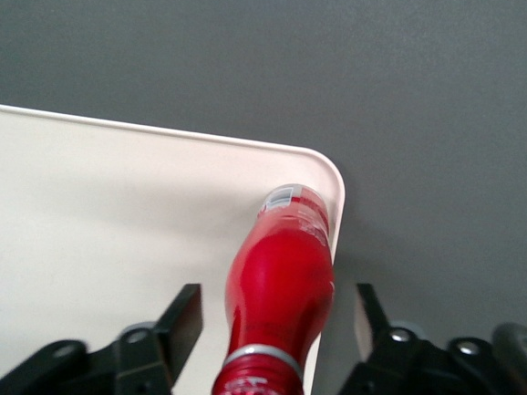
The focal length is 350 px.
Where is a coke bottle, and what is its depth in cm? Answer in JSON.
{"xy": [280, 285], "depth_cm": 12.0}
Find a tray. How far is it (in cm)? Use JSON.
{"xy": [120, 213], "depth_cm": 27.8}
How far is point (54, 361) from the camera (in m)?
0.094
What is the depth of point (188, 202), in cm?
27.4
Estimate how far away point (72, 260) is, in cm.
28.6
